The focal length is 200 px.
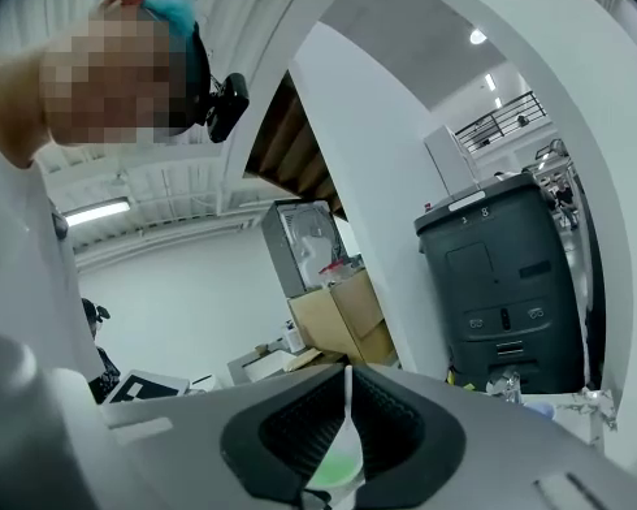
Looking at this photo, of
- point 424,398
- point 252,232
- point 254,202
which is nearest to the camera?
point 424,398

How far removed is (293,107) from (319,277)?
1512 mm

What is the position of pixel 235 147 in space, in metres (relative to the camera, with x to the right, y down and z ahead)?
(-0.813, -1.025, 1.759)

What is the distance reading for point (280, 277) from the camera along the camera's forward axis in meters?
1.974

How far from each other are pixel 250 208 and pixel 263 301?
1.523 m

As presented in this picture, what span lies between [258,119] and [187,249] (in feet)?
8.084

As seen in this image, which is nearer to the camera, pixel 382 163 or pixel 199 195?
pixel 382 163

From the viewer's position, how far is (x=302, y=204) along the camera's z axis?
1.823m

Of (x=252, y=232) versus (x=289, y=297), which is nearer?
(x=289, y=297)

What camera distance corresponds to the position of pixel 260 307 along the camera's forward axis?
325.8 centimetres

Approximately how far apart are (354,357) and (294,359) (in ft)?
1.121

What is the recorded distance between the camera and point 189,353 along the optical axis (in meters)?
2.593

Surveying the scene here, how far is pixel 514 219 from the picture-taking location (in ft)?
1.467

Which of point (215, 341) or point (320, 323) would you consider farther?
point (215, 341)

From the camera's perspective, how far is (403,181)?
3.741 ft

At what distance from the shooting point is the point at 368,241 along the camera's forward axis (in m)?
0.855

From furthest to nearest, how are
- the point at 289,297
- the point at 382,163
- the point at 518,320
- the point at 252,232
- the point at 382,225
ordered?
the point at 252,232 → the point at 289,297 → the point at 382,163 → the point at 382,225 → the point at 518,320

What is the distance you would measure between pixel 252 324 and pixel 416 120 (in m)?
3.629

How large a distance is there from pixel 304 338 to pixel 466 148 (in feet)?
8.219

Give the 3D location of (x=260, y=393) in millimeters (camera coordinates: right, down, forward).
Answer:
(-27, 58, 73)

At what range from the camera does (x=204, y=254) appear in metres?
3.151

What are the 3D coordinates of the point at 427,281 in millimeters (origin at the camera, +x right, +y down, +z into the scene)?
(598, 145, 974)

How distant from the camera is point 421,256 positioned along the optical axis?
3.305ft
